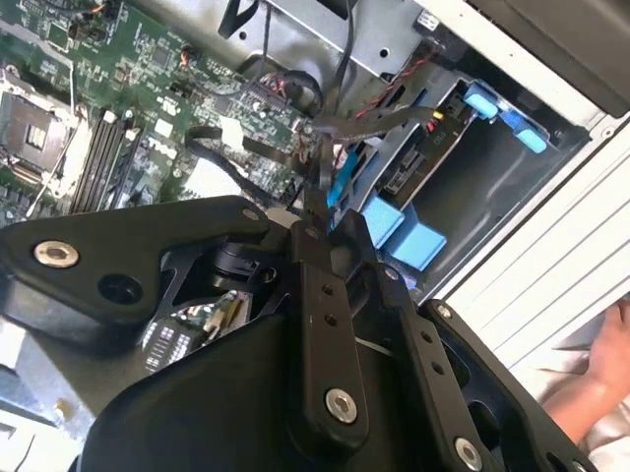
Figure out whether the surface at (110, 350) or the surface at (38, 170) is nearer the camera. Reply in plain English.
The surface at (110, 350).
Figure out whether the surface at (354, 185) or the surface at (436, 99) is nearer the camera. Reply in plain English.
The surface at (436, 99).
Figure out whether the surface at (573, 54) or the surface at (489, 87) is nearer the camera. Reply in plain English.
The surface at (573, 54).
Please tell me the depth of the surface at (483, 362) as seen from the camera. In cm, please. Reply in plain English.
That's 9.9 centimeters.
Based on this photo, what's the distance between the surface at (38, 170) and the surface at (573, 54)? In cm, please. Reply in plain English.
approx 41.4 centimeters
